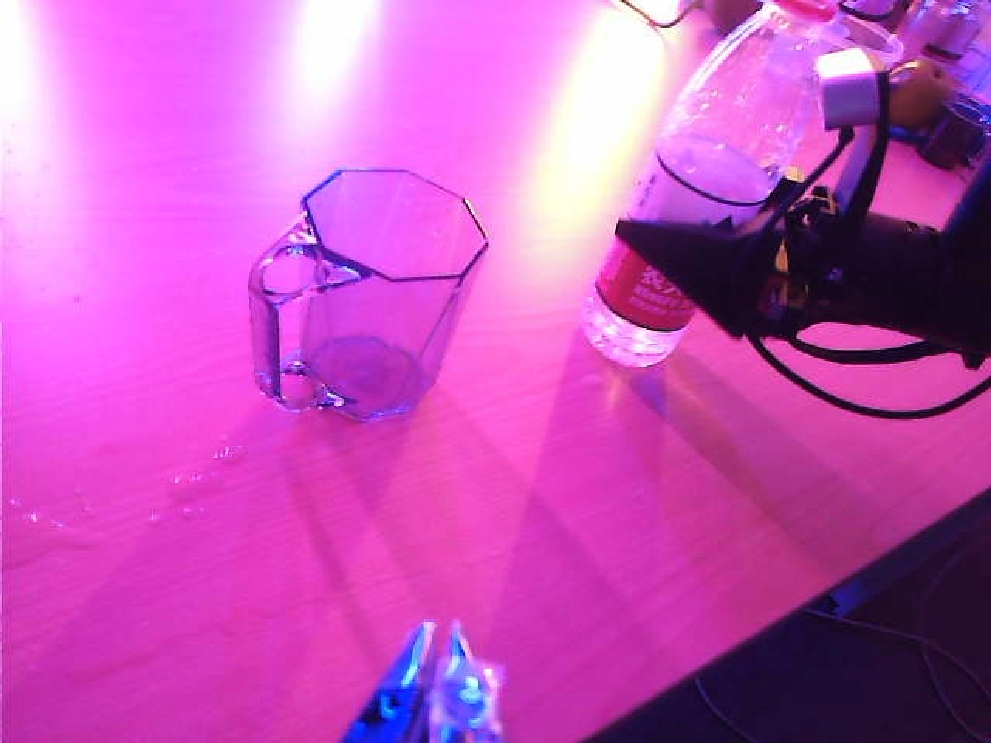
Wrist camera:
* **alignment offset from the gripper's centerline to the bottle @ (734, 124) (m; use signs: + is right and down):** [0.12, -0.02]
* **L/R of the mug @ (360, 290) w.r.t. gripper:** left
* **the mug @ (360, 290) axial distance ahead of gripper (m):** 0.20
* **the bottle @ (734, 124) forward distance from tips along the approach axis (m):** 0.30
